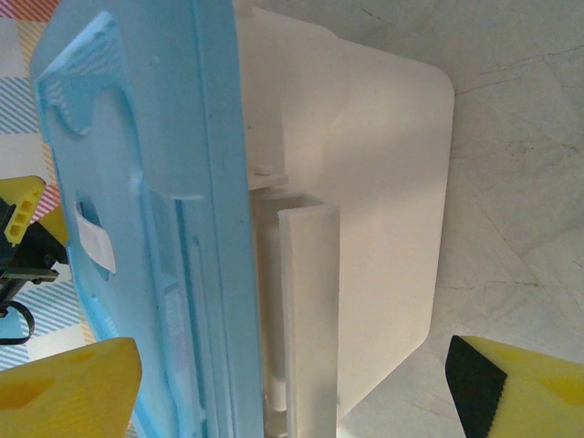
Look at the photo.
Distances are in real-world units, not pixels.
point (272, 335) to point (331, 410) straight line ... 32 mm
spatial distance point (402, 75) to point (49, 161) ... 642 mm
camera-to-point (331, 410) distance ... 112 mm
estimated depth of point (491, 157) ... 199 mm
point (258, 184) depth ... 99 mm
